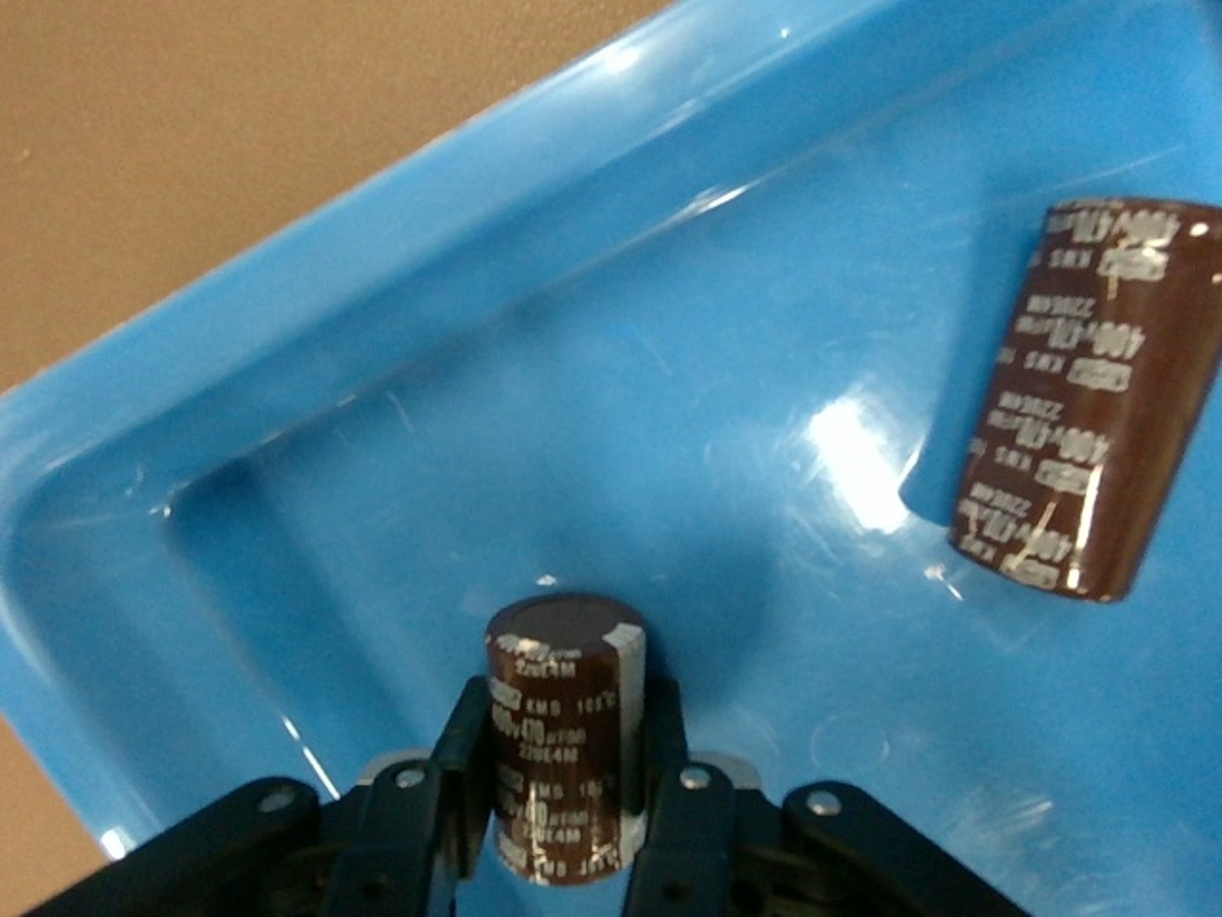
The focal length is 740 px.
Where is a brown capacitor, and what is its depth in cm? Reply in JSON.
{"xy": [554, 736], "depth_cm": 13.0}
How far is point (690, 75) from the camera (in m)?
0.099
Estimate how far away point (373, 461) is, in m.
0.147
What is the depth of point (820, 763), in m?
0.158
